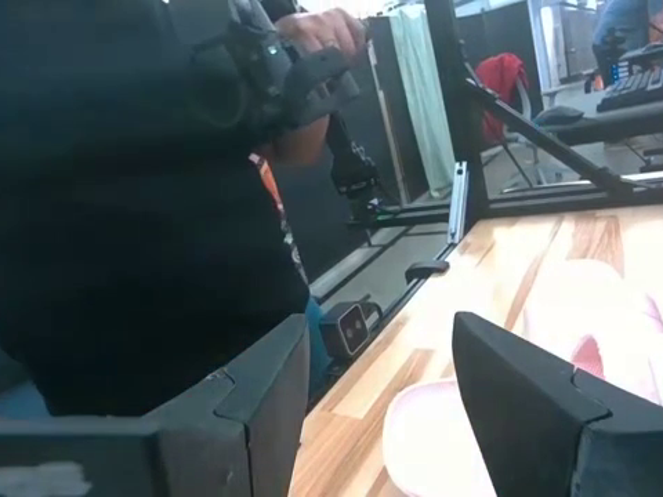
**In terms of distance from the camera, does the spot at (122,272) exceed the spot at (424,428)? Reply YES or NO.**
YES.

**Distance between the spot at (122,272) and the dark shirt at (104,207) please
(Unit: cm) Tell me briefly.**
Approximately 6.6 centimeters.

**Tell me whether the spot at (535,200) is closer to the camera than the spot at (194,341). Reply YES or NO.**
NO.

**Estimate how far from the lens the dark shirt at (104,207) is. (Unit: cm) Answer in a sentence.**
I'd estimate 43.3 centimeters.

